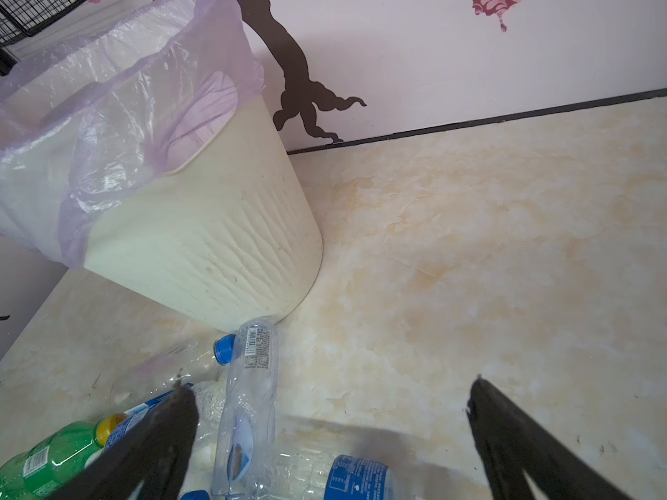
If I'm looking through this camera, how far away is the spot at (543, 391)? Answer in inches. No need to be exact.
approximately 10 in
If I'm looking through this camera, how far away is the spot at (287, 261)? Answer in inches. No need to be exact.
approximately 13 in
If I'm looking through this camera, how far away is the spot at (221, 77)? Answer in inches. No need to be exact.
approximately 8 in
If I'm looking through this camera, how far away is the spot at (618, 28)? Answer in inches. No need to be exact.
approximately 15 in
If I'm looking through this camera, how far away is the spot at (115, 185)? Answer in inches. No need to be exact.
approximately 6 in
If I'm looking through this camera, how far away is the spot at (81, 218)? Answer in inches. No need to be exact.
approximately 6 in
